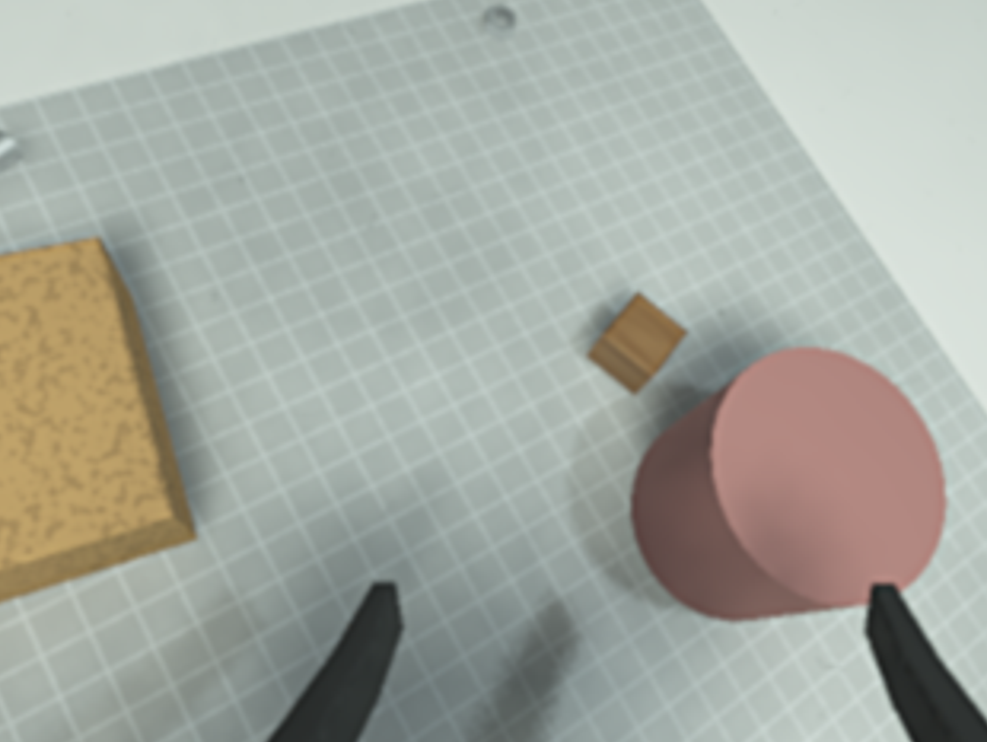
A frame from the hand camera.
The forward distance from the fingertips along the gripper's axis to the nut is 18 cm.
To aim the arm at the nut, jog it 4 cm left and 8 cm up.
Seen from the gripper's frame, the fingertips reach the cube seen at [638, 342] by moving 0 cm right, 0 cm up and 10 cm forward.
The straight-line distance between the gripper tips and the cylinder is 6 cm.
